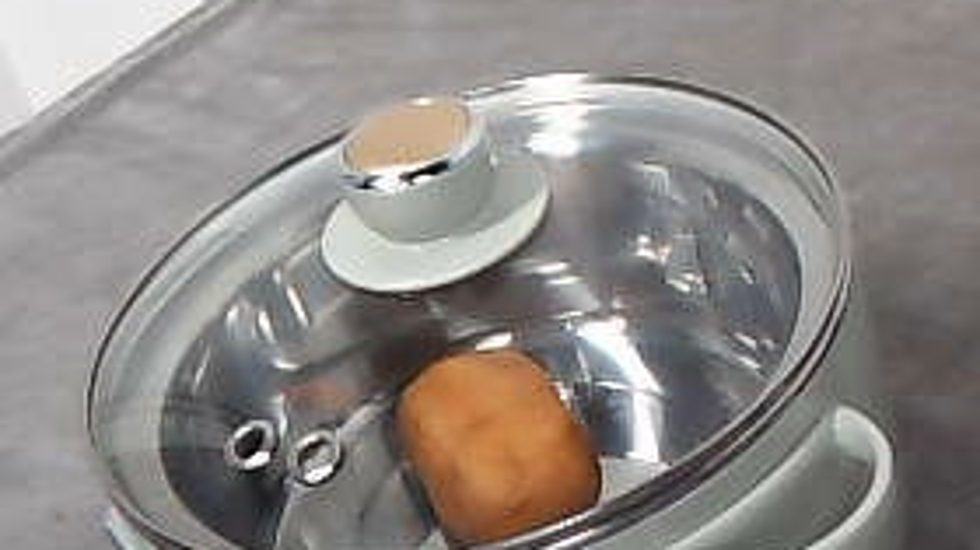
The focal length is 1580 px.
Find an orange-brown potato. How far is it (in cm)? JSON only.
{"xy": [502, 453], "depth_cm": 49.3}
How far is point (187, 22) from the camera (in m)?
1.038
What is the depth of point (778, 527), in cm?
42.1
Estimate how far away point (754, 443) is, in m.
0.415
